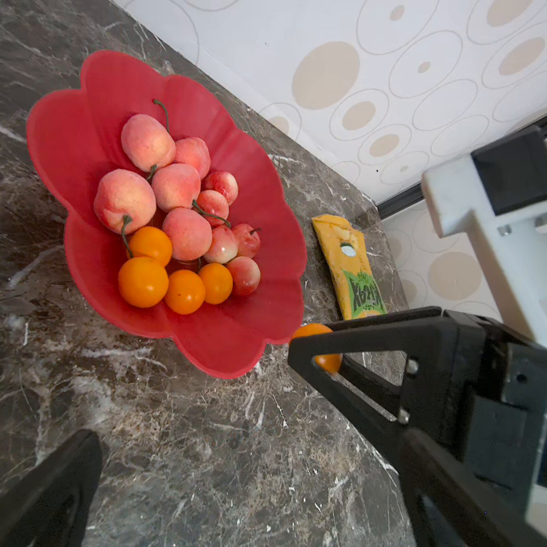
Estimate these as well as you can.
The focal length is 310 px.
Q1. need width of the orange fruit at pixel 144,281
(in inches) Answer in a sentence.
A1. To fit around the orange fruit at pixel 144,281, the fingers should spread 1.3 inches.

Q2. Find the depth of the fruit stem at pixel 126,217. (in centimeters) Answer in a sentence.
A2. The fruit stem at pixel 126,217 is at a depth of 21.3 centimeters.

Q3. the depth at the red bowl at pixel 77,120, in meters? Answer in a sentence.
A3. The estimated depth of the red bowl at pixel 77,120 from the camera is 0.201 meters.

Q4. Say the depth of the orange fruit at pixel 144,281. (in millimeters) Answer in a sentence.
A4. The orange fruit at pixel 144,281 has a depth from the camera of 200 millimeters.

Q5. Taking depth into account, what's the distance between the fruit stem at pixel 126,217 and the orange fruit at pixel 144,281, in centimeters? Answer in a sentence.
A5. The segment joining the fruit stem at pixel 126,217 and the orange fruit at pixel 144,281 has a length of 4.7 centimeters.

